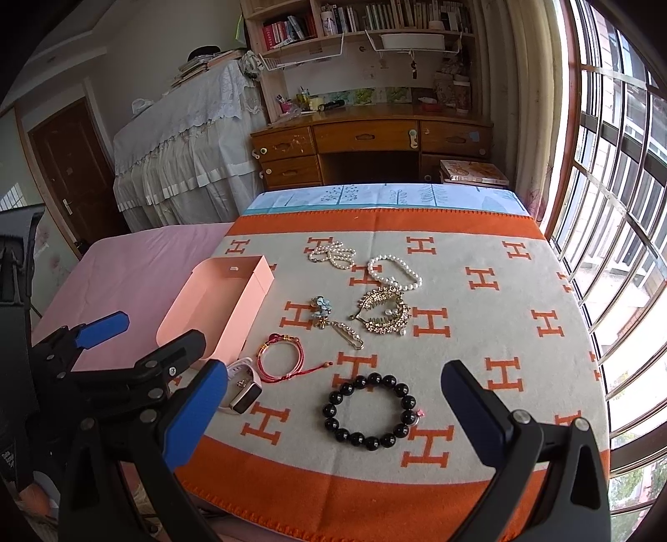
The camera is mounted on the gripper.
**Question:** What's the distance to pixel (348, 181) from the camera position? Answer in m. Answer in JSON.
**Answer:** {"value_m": 1.464}

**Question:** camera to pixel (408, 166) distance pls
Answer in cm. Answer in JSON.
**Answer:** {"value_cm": 123.5}

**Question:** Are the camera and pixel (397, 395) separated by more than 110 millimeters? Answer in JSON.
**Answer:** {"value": true}

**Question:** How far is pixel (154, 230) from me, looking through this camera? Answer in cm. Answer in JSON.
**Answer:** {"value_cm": 97.1}

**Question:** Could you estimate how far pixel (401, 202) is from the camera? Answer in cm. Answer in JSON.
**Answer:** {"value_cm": 49.8}

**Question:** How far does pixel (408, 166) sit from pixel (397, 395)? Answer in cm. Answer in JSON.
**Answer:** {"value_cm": 130.1}

